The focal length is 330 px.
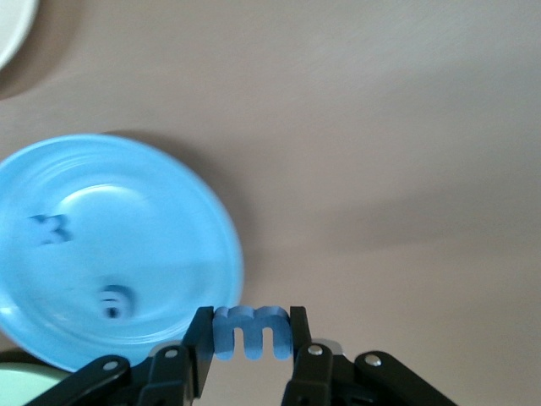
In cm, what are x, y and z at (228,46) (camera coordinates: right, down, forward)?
(-3.0, -10.9, 22.3)

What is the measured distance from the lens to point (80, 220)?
9.90 inches

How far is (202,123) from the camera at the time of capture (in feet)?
0.781

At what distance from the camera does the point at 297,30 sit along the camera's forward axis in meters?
0.221

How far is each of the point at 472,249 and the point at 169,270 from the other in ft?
0.826

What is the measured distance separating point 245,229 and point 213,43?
0.451 ft

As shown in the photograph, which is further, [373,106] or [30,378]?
[30,378]

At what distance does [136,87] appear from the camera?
23.0 cm

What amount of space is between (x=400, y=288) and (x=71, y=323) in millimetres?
280

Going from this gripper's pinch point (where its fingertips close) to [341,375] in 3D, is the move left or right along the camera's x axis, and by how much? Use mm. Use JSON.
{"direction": "right", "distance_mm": 34}

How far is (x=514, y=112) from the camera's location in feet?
0.788

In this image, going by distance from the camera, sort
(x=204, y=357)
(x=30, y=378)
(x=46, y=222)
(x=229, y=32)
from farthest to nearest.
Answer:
1. (x=30, y=378)
2. (x=46, y=222)
3. (x=229, y=32)
4. (x=204, y=357)

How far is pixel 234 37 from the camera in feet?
0.729

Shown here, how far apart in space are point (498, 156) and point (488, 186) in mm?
24

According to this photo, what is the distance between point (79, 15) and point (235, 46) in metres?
0.105

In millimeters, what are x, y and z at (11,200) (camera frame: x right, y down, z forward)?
(-192, -3, 239)

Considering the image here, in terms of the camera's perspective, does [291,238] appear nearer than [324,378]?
No

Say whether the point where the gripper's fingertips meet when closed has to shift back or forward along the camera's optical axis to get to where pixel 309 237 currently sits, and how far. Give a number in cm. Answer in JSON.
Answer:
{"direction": "forward", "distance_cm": 10.1}

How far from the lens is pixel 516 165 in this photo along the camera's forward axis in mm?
251

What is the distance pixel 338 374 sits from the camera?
108 millimetres

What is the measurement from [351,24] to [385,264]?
0.606 ft

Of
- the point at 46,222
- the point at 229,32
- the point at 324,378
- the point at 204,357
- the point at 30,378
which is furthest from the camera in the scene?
the point at 30,378

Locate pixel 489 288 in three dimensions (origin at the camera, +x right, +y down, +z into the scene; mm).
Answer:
(190, 73, 282)

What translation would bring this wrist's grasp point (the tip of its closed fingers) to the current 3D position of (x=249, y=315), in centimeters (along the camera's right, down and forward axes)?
(0.1, -1.0, -1.9)

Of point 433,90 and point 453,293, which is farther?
point 453,293

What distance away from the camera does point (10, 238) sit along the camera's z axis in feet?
0.817

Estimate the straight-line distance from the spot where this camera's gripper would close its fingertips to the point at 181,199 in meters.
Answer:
0.120
